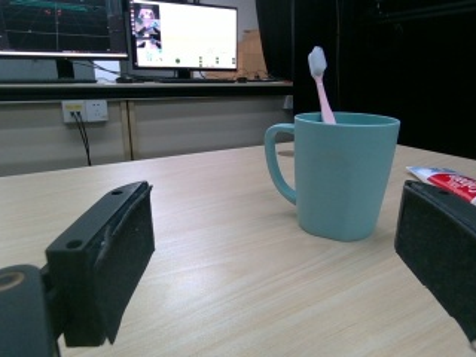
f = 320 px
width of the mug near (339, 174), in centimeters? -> 10.7 cm
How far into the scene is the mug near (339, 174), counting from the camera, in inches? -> 10.0 in
